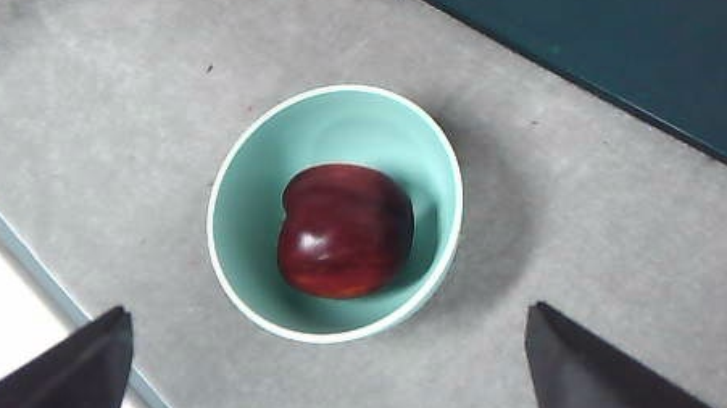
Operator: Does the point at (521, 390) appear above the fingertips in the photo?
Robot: No.
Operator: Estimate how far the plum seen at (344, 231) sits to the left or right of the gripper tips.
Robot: 0.6 cm right.
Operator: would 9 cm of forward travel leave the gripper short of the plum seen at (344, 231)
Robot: Yes.
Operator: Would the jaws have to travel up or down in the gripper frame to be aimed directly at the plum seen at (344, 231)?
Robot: Down.
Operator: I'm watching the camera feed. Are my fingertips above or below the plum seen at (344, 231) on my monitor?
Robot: Below.
